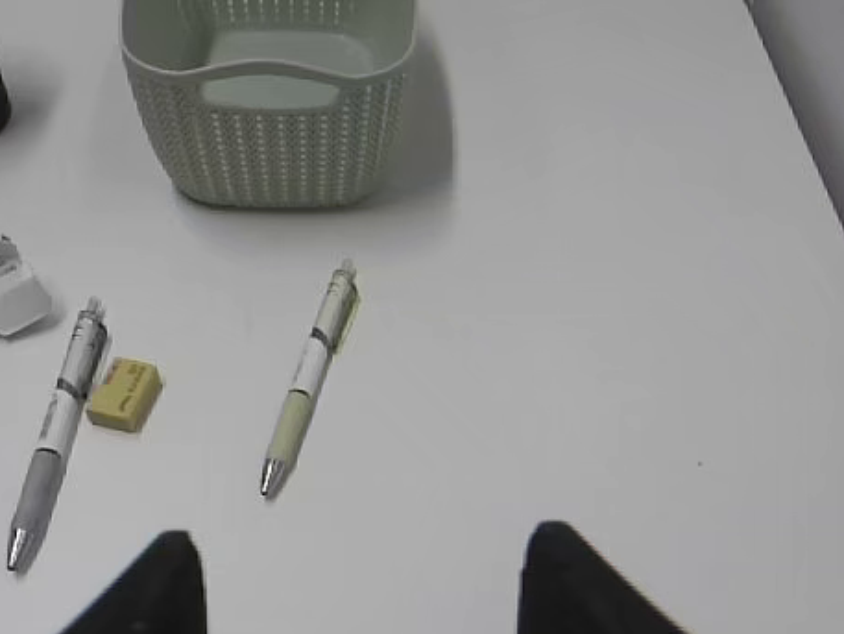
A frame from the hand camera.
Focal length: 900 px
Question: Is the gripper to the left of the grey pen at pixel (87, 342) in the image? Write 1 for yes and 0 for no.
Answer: 0

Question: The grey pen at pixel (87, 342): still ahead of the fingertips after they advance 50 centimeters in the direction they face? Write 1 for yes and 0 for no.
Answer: 0

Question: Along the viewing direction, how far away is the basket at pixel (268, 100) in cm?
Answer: 45.9

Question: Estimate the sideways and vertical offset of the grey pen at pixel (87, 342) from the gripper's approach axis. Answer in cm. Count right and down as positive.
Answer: -12.5, 7.4

